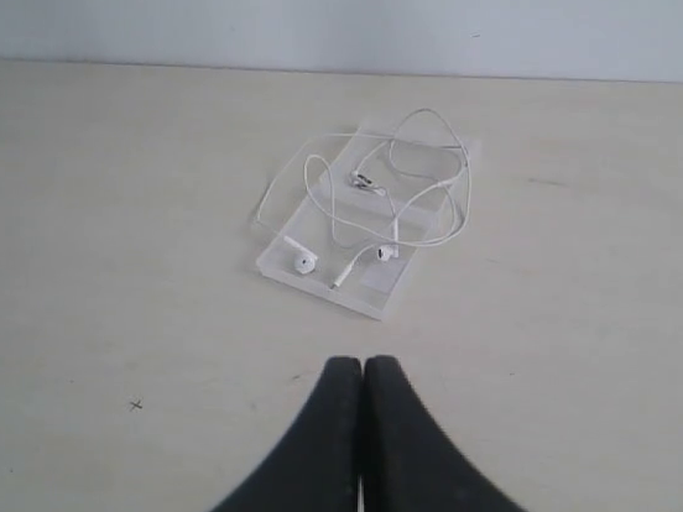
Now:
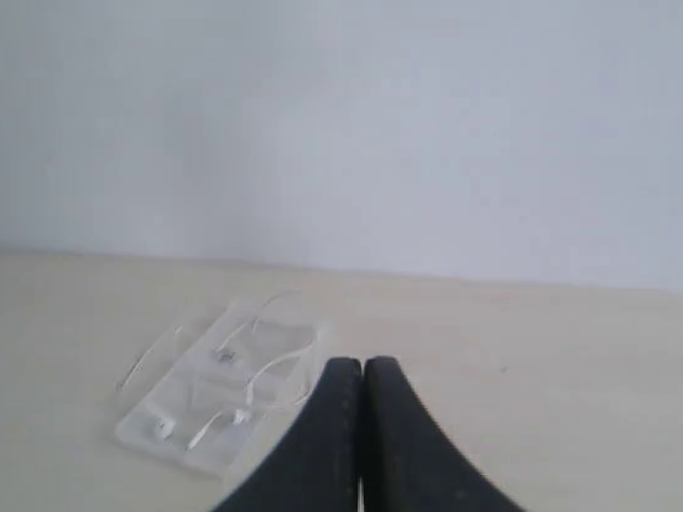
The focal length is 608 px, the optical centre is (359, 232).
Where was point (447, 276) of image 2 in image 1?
[629, 80]
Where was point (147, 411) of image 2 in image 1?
[286, 244]
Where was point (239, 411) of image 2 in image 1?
[385, 247]
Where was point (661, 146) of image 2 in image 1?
out of view
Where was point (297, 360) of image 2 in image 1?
[447, 189]
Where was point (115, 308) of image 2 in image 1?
[239, 126]
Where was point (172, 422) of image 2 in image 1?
[314, 257]
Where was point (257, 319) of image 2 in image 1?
[396, 139]
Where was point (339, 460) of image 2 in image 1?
on the gripper
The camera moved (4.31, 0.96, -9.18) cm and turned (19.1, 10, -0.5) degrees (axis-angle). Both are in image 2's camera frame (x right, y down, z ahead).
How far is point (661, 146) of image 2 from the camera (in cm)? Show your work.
Same point in image 1: out of view, so can't triangulate
Depth by eye ≈ 59.2 cm
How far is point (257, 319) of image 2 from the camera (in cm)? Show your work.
Same point in image 1: (396, 139)
Lens distortion: small
Corrected for the turn = (396, 139) rotated by (-19.1, -10, 0.5) degrees = (288, 344)
Disparity in x = 288 − 257 = 31 px
Pixels from centre = 288 − 359 = -71 px
Depth = (focal length × move right − pixels from centre × move ahead) ÷ disparity = (608 × 4.31 − (-71) × (-9.18)) ÷ 31 = (2620.48 − 651.78) ÷ 31 = 1968.7 ÷ 31 = 63.5 cm
